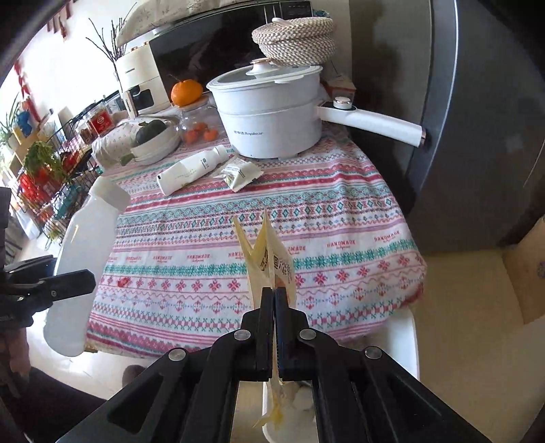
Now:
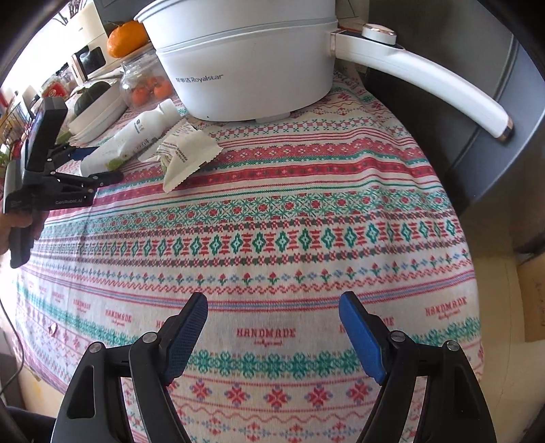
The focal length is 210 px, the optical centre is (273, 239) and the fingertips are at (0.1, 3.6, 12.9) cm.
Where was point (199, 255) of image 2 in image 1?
[255, 220]
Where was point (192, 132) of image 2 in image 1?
[245, 163]
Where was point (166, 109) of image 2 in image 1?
[219, 150]
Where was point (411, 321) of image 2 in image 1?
[365, 243]
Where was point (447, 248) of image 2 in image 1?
[386, 211]
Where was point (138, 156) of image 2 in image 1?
[201, 178]
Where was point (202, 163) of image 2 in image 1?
[253, 178]
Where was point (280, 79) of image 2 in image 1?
[291, 136]
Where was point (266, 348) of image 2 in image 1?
[291, 255]
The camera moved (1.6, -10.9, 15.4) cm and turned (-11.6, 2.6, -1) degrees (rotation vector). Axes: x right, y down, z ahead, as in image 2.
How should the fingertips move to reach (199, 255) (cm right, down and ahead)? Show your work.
Match in image 1: (255, 220)
Lens distortion: small
Without the rotation = (255, 220) rotated by (11.6, -2.6, 1) degrees = (245, 175)
Shift in y = 175 - 255 = -80 px
Pixels from centre = 175 - 239 = -64 px
Depth = (focal length × move down - pixels from centre × move ahead) / shift = (210 × (-10.9) - (-64) × 15.4) / (-80) = (-2289 - (-985.6)) / (-80) = -1303.4 / (-80) = 16.3 cm
Right of the camera ≈ -6.0 cm
Down from the camera ≈ 1.2 cm
From the fingertips = (right, down, depth) - fingertips = (-6.0, 1.2, 16.3) - (0.1, 3.6, 12.9) = (-6.1, -2.4, 3.4) cm
Between the fingers? no
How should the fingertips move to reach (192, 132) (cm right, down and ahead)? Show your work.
Match in image 1: (245, 163)
Lens distortion: too large to triangulate
Depth ≈ 17.7 cm
Right of the camera ≈ -8.0 cm
Down from the camera ≈ -10.6 cm
From the fingertips = (right, down, depth) - fingertips = (-8.0, -10.6, 17.7) - (0.1, 3.6, 12.9) = (-8.1, -14.2, 4.8) cm
Between the fingers? no
